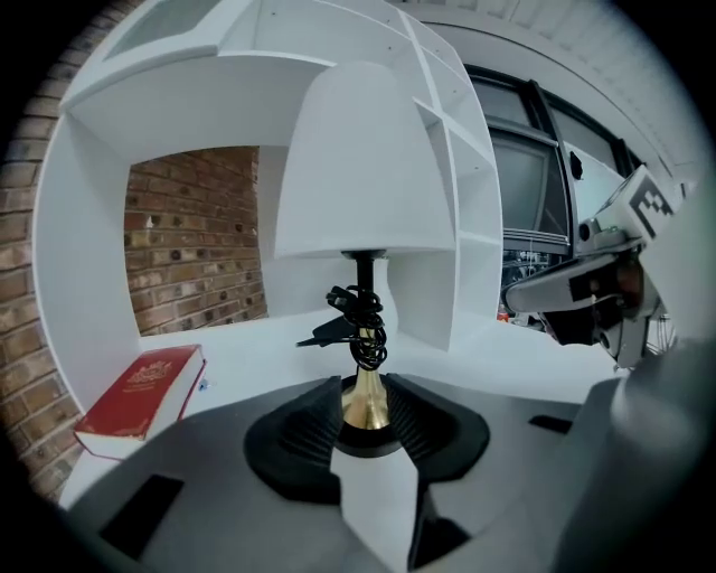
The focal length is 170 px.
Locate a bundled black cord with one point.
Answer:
(364,318)

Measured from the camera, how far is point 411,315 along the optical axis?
1.390 ft

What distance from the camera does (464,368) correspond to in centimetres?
27.7

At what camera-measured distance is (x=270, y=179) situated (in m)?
0.721

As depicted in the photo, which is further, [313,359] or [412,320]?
[412,320]

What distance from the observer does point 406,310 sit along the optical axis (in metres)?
0.435

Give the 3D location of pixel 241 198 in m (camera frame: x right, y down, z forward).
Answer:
(-0.556, -0.422, 0.638)

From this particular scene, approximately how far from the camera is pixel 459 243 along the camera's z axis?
29.3 cm

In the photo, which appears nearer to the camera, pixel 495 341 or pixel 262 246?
pixel 495 341

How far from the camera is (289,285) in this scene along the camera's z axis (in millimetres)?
815

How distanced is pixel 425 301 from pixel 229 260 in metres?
0.761

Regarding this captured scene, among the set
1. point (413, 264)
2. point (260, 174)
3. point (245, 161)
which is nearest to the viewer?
point (413, 264)

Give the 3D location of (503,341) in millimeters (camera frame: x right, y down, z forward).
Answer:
(361, 133, 340)

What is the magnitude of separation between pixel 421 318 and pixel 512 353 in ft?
0.767

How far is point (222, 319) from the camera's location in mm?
570

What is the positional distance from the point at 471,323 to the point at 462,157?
0.478m

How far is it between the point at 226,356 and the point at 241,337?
6.0 cm

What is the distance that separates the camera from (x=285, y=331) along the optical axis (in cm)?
37.6
